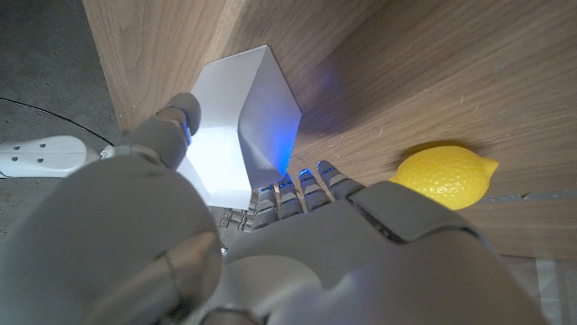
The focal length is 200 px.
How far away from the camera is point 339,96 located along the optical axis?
7.43 inches

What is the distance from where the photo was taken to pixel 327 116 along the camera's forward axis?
0.215 metres

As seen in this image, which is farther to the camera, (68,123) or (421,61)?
(68,123)

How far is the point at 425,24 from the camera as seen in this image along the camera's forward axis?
0.123 metres

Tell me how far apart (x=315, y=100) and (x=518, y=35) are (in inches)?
5.29

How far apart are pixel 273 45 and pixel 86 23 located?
3.629 ft

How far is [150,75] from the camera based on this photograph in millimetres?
243

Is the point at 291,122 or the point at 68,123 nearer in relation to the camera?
the point at 291,122

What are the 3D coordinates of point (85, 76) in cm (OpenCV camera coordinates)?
(-77.4, -32.5, 78.5)

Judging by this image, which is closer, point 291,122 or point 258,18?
point 258,18

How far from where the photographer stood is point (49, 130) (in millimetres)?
725

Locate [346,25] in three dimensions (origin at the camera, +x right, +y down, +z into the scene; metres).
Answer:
(0.042, -0.088, 0.136)

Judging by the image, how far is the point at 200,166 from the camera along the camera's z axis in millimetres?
159

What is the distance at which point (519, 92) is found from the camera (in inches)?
5.53

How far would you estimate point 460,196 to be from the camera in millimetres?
180

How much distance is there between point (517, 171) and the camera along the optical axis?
8.01 inches

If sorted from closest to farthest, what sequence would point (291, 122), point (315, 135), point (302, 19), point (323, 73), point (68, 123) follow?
point (302, 19) → point (323, 73) → point (291, 122) → point (315, 135) → point (68, 123)

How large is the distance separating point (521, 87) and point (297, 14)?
0.523 ft

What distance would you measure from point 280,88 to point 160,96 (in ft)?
0.635

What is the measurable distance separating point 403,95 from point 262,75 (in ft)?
0.384

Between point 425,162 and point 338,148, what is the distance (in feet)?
0.311

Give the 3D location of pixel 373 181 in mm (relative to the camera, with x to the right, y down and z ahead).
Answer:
(135, 19, 303)

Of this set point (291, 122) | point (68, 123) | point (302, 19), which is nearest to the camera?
point (302, 19)
